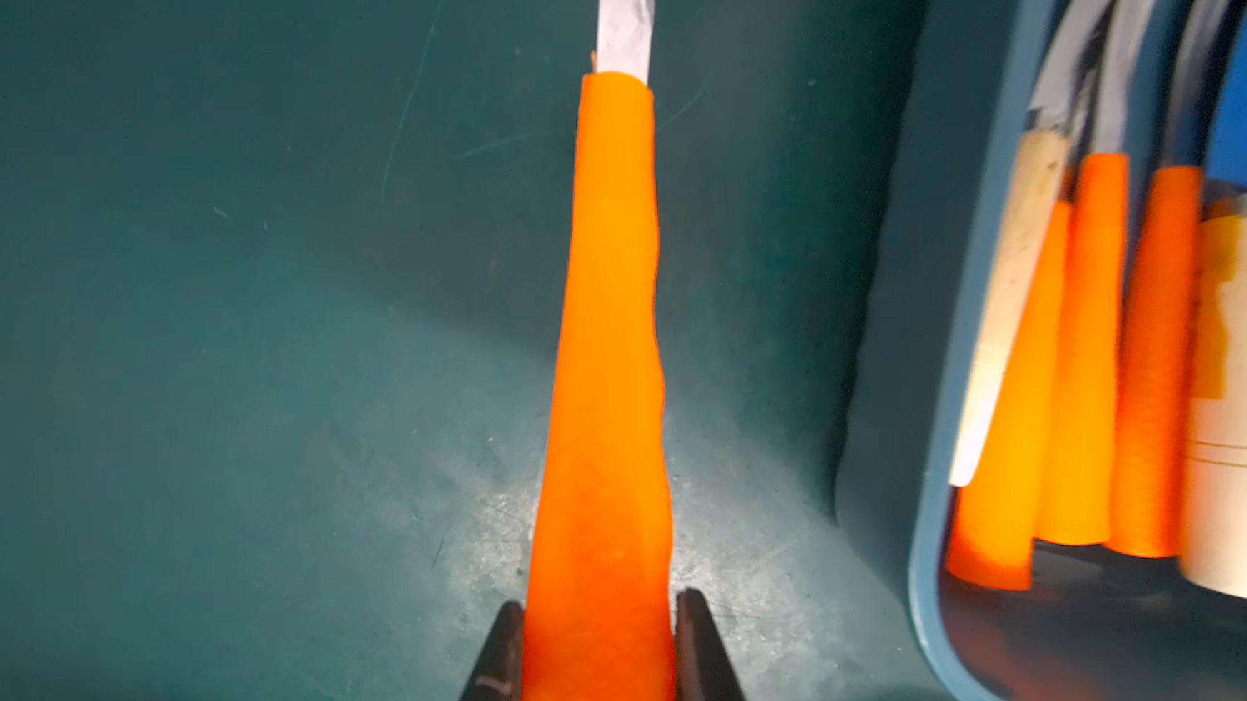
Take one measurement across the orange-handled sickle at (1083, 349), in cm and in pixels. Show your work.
Actual size ≈ 14.5 cm
Edges: (1072, 545), (1094, 154)
Apparent size = √((1094 − 1072)² + (545 − 154)²) = 392 px
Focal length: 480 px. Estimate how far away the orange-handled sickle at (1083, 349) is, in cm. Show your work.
Depth = focal length × actual size ÷ apparent size = 480 × 14.5 ÷ 392 = 17.8 cm
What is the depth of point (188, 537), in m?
0.203
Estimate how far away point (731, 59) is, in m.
0.190
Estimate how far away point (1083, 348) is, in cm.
19.0
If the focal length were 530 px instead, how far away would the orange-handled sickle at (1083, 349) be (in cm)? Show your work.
Depth = focal length × actual size ÷ apparent size = 530 × 14.5 ÷ 392 = 19.6 cm
